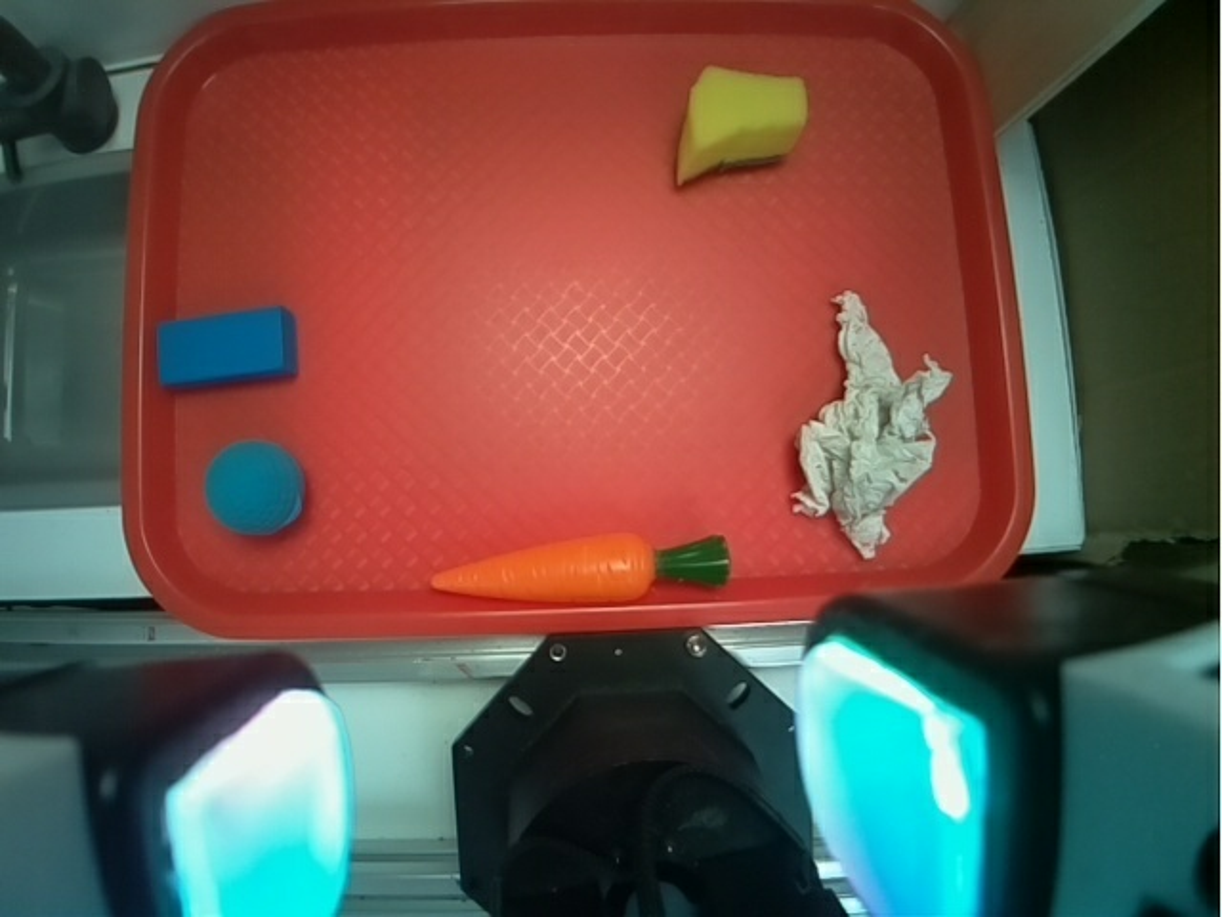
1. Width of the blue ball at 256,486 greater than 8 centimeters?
No
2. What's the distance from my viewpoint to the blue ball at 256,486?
It's roughly 26.3 centimeters from the lens.
